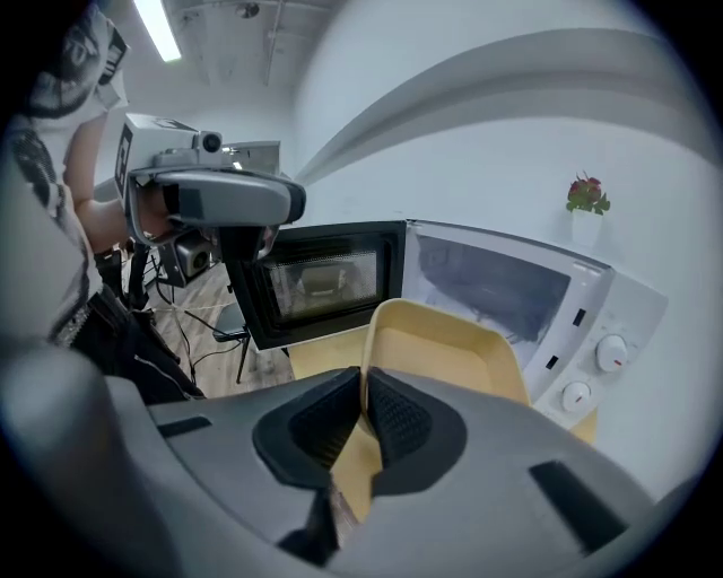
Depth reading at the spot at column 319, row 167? 1.678 metres.
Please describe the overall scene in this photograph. A gripper holds a yellow tray in front of a white microwave whose door is open. A person stands on the left beside another grey device, and a small plant in a white pot is visible against the white wall. The room also has a wood-look floor, some cables and a bright ceiling light.
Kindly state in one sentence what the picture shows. The picture shows a gripper holding a yellow tray in front of an open white microwave, with a person standing to the left.
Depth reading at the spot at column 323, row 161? 1.521 metres.
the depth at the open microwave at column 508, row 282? 0.411 metres.
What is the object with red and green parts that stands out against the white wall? A small potted plant
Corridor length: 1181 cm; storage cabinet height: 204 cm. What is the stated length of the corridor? 1181 cm
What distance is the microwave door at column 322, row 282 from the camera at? 0.340 metres.
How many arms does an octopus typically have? An octopus typically has eight arms.
